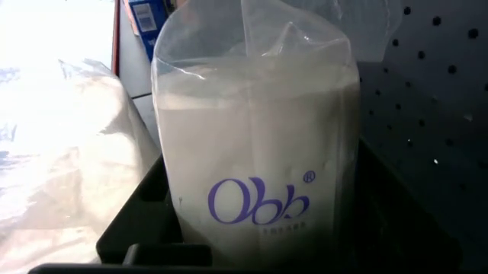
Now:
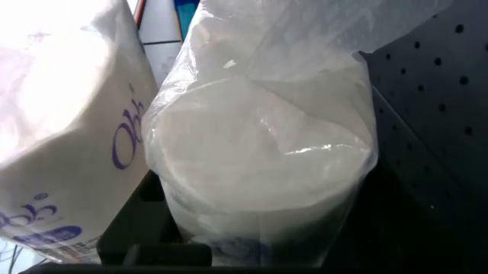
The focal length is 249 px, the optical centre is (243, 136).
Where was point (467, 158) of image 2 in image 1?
[416, 166]
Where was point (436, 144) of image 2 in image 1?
[393, 158]
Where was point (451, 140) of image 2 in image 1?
[402, 153]
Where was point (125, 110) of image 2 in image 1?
hidden
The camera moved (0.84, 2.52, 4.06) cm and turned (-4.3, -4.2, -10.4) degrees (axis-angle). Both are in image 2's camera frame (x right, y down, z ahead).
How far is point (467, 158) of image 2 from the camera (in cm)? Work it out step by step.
Match in image 1: (416, 166)
Lens distortion: small
With the camera's turn undone = (416, 166) rotated by (4.3, 4.2, 10.4) degrees = (435, 182)
Disparity in x = 435 - 467 = -32 px
Pixels from centre = 435 - 243 = 192 px
Depth = (focal length * move right - pixels from centre * move ahead) / disparity = (249 * 0.84 - 192 * 4.06) / (-32) = (209.16 - 779.52) / (-32) = -570.36 / (-32) = 17.8 cm
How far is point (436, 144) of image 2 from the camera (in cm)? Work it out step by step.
Match in image 1: (393, 158)
Lens distortion: small
With the camera's turn undone = (393, 158) rotated by (4.3, 4.2, 10.4) degrees = (412, 169)
Disparity in y = 169 - 144 = 25 px
Pixels from centre = 169 - 136 = 33 px
Depth = (focal length * move down - pixels from centre * move ahead) / disparity = (249 * 2.52 - 33 * 4.06) / 25 = (627.48 - 133.98) / 25 = 493.5 / 25 = 19.7 cm
